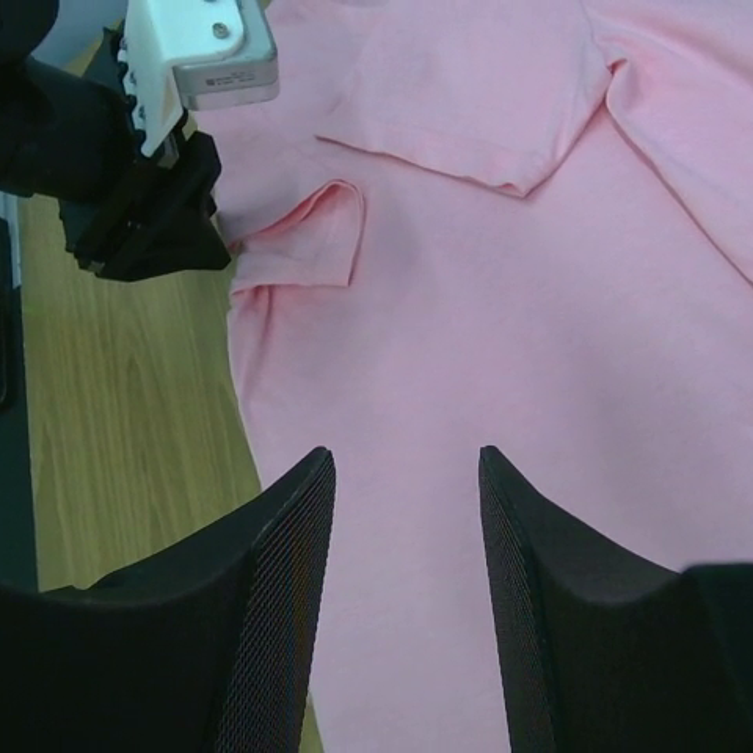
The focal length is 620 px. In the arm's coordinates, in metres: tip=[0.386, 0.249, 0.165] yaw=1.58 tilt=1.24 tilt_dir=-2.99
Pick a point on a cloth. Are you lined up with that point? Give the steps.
Cloth: pixel (603, 239)
Spot straight below the gripper: (546, 523)
Error right in the image ≈ 0.039 m
Error up in the image ≈ 0.135 m
Image right, in the arm's axes = (cos(yaw), sin(yaw)) = (cos(1.58), sin(1.58)) = (-0.009, 1.000)
Image up, in the arm's axes = (-sin(yaw), cos(yaw)) = (-1.000, -0.009)
Move = error right × image right + error up × image up = 0.039 × (-0.009, 1.000) + 0.135 × (-1.000, -0.009) = (-0.135, 0.038) m
Target = tip + move = (0.386, 0.249) + (-0.135, 0.038) = (0.251, 0.287) m
Distance to move = √((-0.135)² + 0.038²) = 0.140 m
Lined up (within 0.02 m)? 0.140 ≥ 0.02, so no
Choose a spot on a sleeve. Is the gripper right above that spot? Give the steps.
Sleeve: pixel (474, 90)
Spot straight below the gripper: (546, 523)
Error right in the image ≈ -0.022 m
Error up in the image ≈ 0.249 m
Image right, in the arm's axes = (cos(yaw), sin(yaw)) = (cos(1.58), sin(1.58)) = (-0.009, 1.000)
Image up, in the arm's axes = (-sin(yaw), cos(yaw)) = (-1.000, -0.009)
Move = error right × image right + error up × image up = -0.022 × (-0.009, 1.000) + 0.249 × (-1.000, -0.009) = (-0.249, -0.024) m
Target = tip + move = (0.386, 0.249) + (-0.249, -0.024) = (0.137, 0.225) m
Distance to move = √((-0.249)² + (-0.024)²) = 0.250 m
Lined up (within 0.02 m)? 0.250 ≥ 0.02, so no
